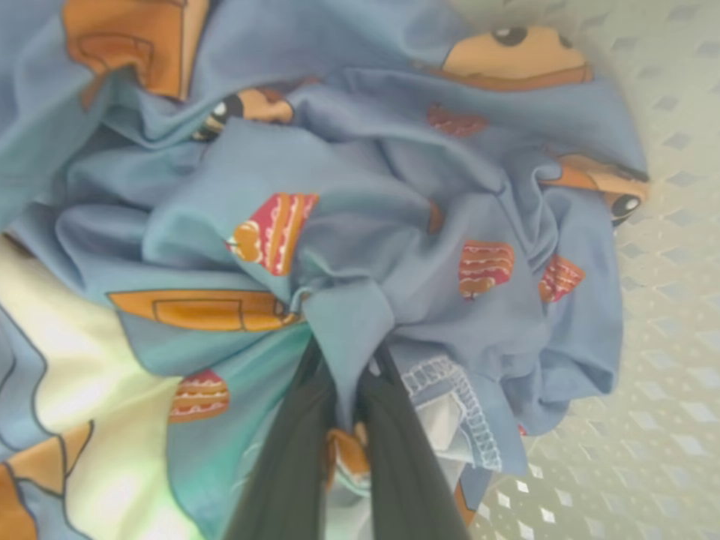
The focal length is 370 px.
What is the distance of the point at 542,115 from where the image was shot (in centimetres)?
10.4

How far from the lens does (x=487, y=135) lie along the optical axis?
10.8 cm

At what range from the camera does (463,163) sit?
0.104 meters

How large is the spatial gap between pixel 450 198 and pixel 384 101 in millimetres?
34

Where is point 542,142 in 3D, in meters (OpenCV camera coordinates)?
(0.054, -0.038, 0.109)

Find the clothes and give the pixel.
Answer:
(403, 172)

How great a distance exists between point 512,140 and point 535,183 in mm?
15

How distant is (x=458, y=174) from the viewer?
10.6 cm

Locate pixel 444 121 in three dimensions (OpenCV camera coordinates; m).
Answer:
(0.025, -0.043, 0.107)

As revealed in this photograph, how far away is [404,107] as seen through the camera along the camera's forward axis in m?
0.106

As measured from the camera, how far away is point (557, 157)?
0.356 ft

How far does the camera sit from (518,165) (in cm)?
10.7

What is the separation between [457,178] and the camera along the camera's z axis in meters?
0.106
